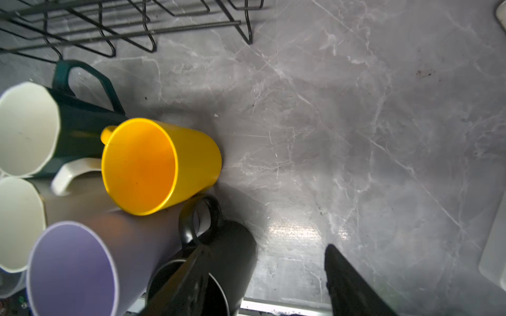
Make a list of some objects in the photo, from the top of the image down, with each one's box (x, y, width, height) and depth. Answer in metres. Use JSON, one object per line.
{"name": "yellow mug", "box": [101, 118, 121, 97], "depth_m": 0.212}
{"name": "white plastic object", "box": [51, 158, 50, 38], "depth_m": 0.169}
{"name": "black mug", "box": [146, 194, 111, 122], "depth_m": 0.175}
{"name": "light purple cup", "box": [27, 204, 155, 112], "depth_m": 0.182}

